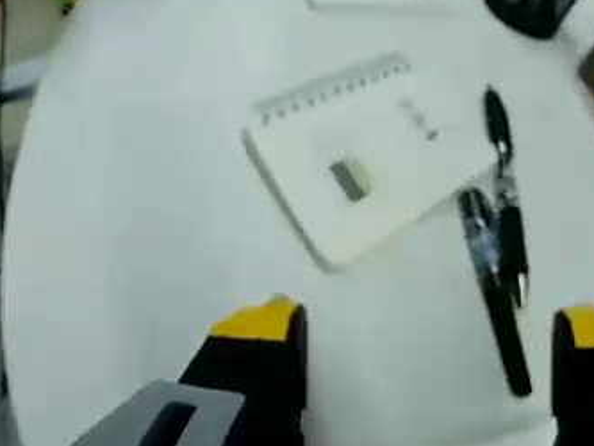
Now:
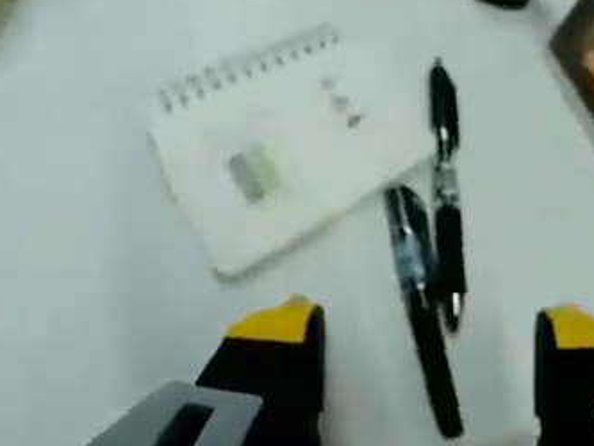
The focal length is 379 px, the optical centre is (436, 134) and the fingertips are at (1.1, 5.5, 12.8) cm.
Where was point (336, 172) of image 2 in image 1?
[423, 176]
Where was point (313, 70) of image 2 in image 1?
[392, 92]
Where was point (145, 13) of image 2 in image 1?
[221, 32]
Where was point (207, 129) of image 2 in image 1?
[307, 139]
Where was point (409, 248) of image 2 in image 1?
[484, 239]
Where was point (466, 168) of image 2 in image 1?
[521, 175]
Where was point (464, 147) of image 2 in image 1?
[518, 157]
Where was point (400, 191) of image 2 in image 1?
[473, 194]
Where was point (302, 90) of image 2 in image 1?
[385, 108]
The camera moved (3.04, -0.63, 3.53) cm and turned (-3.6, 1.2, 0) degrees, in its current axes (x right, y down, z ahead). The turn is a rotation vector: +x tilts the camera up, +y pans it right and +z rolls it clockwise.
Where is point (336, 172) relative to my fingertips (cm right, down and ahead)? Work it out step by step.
Same point in image 1: (423, 176)
Lens distortion: small
Without the rotation = (423, 176) rotated by (3.6, -1.2, 0) degrees = (415, 152)
Parallax in x = 415 - 336 = 79 px
Pixels from centre = 415 - 436 = -21 px
Depth = (focal length · move right - pixels from centre · move ahead) / parallax = (379 · 3.04 - (-21) · 3.53) / 79 = (1152.16 - (-74.13)) / 79 = 1226.29 / 79 = 15.5 cm
Right of the camera = (x - centre x) · depth / focal length = (336 - 436) · 15.5 / 379 = -4.1 cm
Down from the camera = (y - centre y) · depth / focal length = (172 - 134) · 15.5 / 379 = 1.6 cm
Offset = (right, down, depth) - fingertips = (-4.1, 1.6, 15.5) - (1.1, 5.5, 12.8) = (-5.2, -3.9, 2.7) cm
Between the fingers? no
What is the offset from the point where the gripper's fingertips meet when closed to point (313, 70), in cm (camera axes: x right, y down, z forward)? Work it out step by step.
Same point in image 1: (392, 92)
Lens distortion: too large to triangulate
Depth ≈ 17.5 cm
Right of the camera ≈ -6.0 cm
Down from the camera ≈ -3.1 cm
Offset = (right, down, depth) - fingertips = (-6.0, -3.1, 17.5) - (1.1, 5.5, 12.8) = (-7.1, -8.6, 4.7) cm
Between the fingers? no
